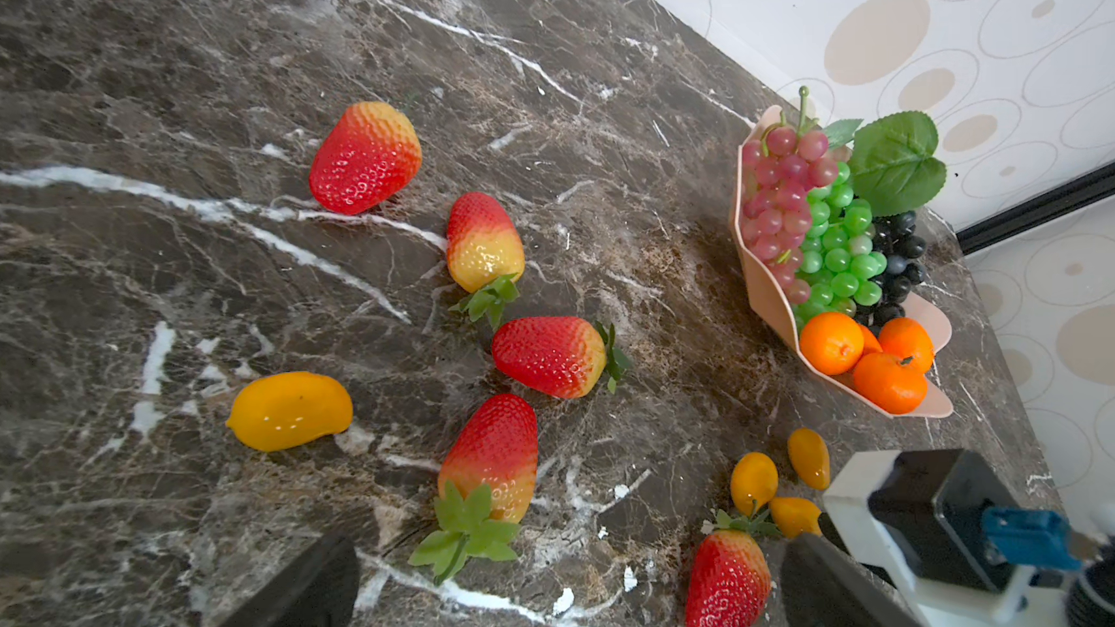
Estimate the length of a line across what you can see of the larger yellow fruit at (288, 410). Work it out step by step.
Real size ≈ 2.6 cm
Endpoints: (279, 374), (297, 445)
Size in pixels = √((297 - 279)² + (445 - 374)²) = 73 px
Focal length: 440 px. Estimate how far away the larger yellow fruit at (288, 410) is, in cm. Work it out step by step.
Distance = focal length × real size / size in pixels = 440 × 2.6 / 73 = 15.7 cm
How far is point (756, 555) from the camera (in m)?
0.23
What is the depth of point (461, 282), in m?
0.22
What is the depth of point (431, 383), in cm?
21.2
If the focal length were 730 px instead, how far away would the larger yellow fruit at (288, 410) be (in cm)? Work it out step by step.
Distance = focal length × real size / size in pixels = 730 × 2.6 / 73 = 26.0 cm
